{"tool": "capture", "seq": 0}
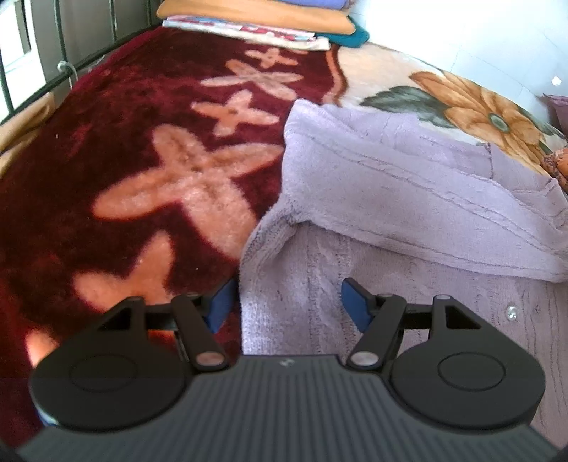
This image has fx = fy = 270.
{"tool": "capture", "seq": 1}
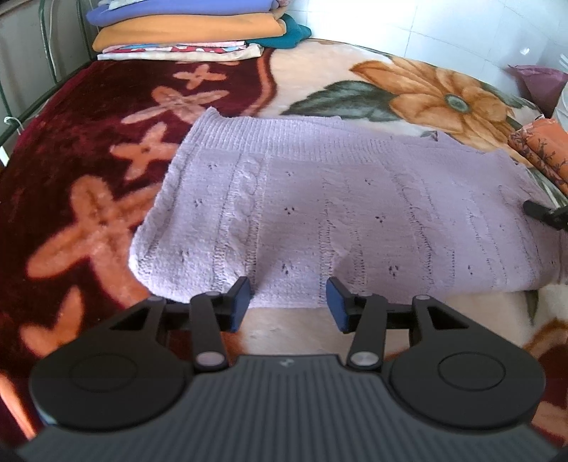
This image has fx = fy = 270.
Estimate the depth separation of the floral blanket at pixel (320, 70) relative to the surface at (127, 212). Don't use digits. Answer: twenty-seven centimetres
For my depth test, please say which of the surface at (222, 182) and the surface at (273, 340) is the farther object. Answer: the surface at (222, 182)
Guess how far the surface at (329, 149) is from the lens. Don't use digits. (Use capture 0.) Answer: twenty-four centimetres
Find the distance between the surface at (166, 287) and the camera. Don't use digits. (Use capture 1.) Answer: sixteen centimetres
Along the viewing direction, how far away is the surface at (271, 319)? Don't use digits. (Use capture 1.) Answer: seventeen centimetres
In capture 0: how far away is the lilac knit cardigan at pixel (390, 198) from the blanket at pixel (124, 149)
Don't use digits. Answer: twenty-five centimetres
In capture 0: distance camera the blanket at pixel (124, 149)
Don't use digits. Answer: twenty-one centimetres
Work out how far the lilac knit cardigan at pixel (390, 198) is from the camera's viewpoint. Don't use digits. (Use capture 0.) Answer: twenty-one centimetres
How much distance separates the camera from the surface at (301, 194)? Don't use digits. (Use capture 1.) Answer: twenty-two centimetres
